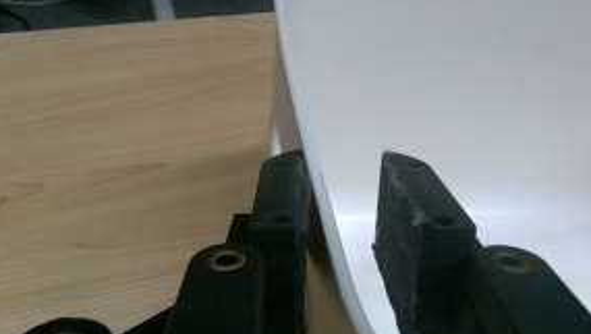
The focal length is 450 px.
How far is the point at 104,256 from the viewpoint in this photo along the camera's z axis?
0.240 metres

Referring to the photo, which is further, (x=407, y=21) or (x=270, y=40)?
(x=270, y=40)

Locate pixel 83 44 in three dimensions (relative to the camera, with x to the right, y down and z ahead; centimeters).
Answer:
(-18.1, -10.5, 38.9)

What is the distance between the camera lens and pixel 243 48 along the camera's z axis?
41.0 centimetres

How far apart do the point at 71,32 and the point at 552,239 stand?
410mm

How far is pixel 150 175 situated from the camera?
0.938 feet

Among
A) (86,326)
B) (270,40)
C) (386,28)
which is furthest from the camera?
(270,40)

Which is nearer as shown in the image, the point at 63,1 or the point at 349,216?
the point at 349,216

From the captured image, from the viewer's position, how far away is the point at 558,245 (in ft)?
0.844

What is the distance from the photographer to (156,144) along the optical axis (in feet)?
1.006

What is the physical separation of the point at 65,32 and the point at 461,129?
0.346 m

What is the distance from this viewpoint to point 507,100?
241 mm

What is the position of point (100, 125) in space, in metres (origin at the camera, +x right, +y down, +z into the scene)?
(-0.136, -0.029, 0.315)

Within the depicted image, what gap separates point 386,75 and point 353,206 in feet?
0.246

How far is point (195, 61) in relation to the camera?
1.270 feet

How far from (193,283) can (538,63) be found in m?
0.228

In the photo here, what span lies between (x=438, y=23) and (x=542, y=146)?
104mm

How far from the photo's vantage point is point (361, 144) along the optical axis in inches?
9.50

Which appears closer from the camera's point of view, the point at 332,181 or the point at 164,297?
the point at 164,297

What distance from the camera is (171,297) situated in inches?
8.89

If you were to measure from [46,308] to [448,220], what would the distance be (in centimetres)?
21.2

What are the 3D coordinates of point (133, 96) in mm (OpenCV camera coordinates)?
(-123, -53, 344)

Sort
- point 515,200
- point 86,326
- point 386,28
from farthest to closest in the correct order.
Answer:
1. point 515,200
2. point 386,28
3. point 86,326
